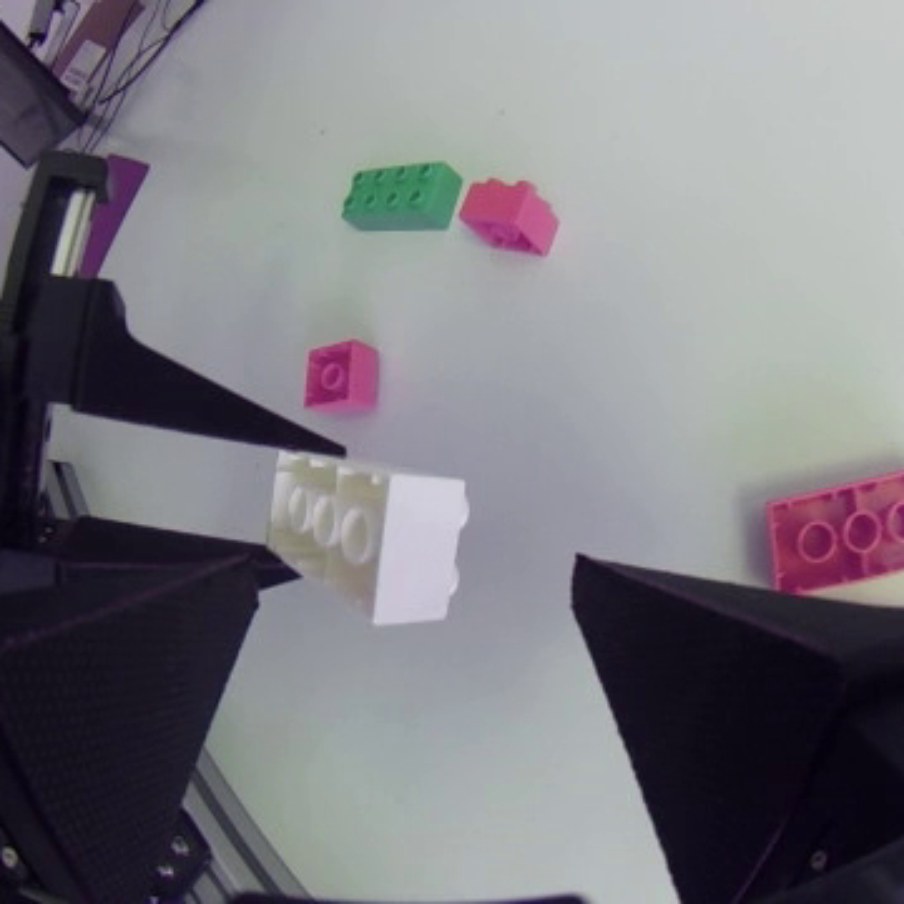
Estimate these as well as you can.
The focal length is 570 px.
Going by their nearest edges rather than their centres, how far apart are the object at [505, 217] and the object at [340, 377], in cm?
7.5
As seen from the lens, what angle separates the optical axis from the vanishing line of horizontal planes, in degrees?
56
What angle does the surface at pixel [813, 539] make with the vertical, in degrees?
85
